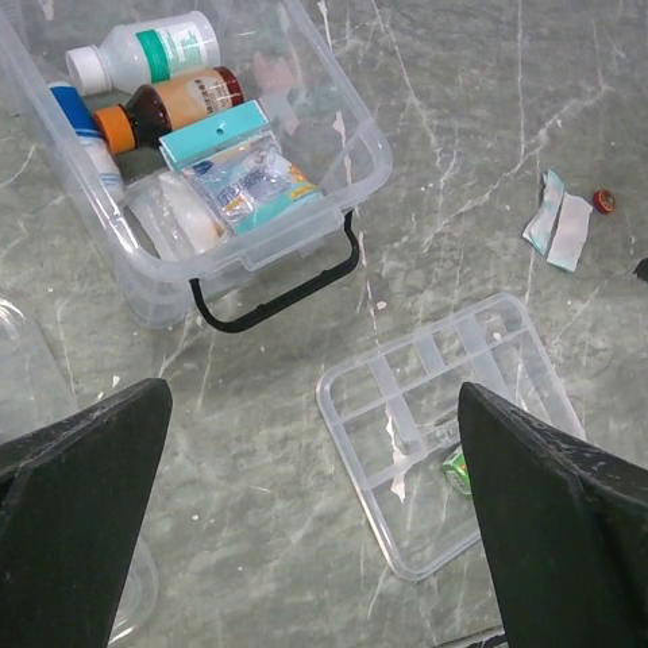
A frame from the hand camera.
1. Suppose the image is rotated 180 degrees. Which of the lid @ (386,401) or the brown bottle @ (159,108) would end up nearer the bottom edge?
the brown bottle
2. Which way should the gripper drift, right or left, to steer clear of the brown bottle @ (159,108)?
right
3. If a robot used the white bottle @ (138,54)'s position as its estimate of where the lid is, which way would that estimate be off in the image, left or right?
left
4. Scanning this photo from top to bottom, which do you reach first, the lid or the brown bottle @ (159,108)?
the brown bottle
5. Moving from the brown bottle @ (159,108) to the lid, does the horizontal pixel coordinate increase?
yes
